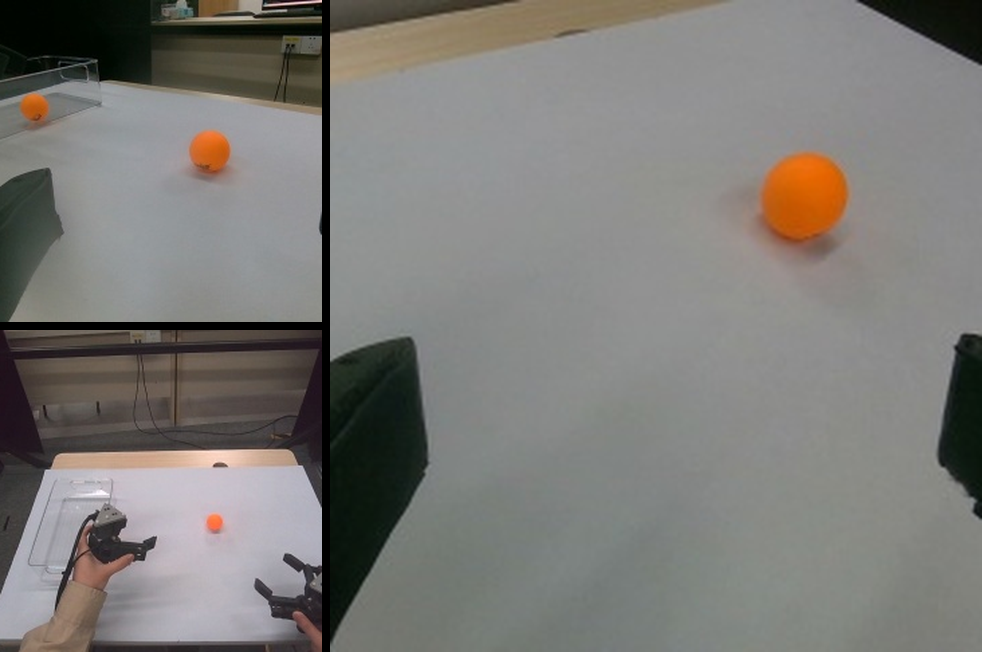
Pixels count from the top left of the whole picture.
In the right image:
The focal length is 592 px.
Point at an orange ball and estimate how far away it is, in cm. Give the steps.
Location: (806, 194)
Endpoints: (804, 153), (804, 243)
Span in pixels = 243 - 153 = 90 px
Actual span ~ 4.1 cm
Depth = focal length * actual span / span in pixels = 592 * 4.1 / 90 = 27.0 cm
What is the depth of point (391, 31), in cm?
41.3
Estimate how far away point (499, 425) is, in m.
0.205
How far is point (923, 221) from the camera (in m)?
0.318
